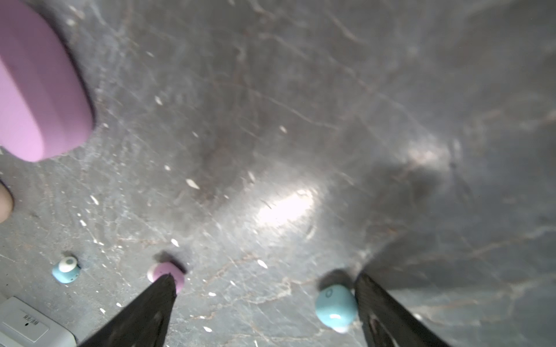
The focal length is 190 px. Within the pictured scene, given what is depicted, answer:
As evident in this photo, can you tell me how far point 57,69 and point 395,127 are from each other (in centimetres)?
13.0

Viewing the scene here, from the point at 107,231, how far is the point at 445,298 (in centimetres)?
20.6

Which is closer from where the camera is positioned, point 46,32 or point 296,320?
point 46,32

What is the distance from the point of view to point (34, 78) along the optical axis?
0.07 metres

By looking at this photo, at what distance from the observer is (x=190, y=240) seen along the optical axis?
120mm

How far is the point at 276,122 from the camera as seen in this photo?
2.85 inches

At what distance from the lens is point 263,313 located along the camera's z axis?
0.437 feet

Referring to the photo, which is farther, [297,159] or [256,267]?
[256,267]

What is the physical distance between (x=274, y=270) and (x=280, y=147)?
69 mm

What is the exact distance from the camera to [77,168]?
0.397 ft

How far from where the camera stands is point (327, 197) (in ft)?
0.26

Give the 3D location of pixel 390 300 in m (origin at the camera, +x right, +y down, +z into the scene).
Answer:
(0.048, 0.046, 0.075)

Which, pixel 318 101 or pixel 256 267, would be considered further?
pixel 256 267

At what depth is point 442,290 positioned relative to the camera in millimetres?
84

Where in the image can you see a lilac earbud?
(178, 276)

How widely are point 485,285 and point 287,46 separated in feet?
0.37

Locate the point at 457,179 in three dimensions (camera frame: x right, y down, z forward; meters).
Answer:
(0.063, 0.002, 0.064)

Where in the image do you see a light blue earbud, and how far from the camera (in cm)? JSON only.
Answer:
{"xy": [335, 305], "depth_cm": 9.4}

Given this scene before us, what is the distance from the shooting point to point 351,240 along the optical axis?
8.6 centimetres
